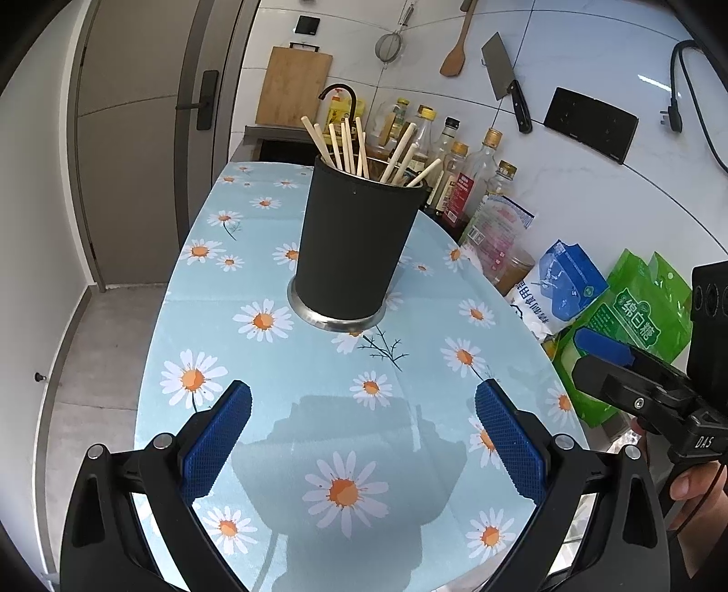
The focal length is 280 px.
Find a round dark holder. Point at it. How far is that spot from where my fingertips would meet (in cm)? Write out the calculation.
Where the fingertips would meet: at (365, 378), depth ≈ 13.1 cm
Round dark holder: at (357, 222), depth ≈ 22.6 cm
Ahead = object depth − fingertip depth = 22.6 − 13.1 = 9.5 cm
Right of the fingertips ≈ -0.6 cm
Down from the fingertips ≈ -10.2 cm
Distance = √(ahead² + right² + down²) = √(9.5² + (-0.6)² + (-10.2)²) = 14.0 cm
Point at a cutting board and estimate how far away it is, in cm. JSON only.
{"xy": [296, 74], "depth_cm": 83.8}
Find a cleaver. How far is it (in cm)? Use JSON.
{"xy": [504, 83], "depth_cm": 39.6}
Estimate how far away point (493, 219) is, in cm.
41.1
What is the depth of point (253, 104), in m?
0.894
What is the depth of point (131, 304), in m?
1.204
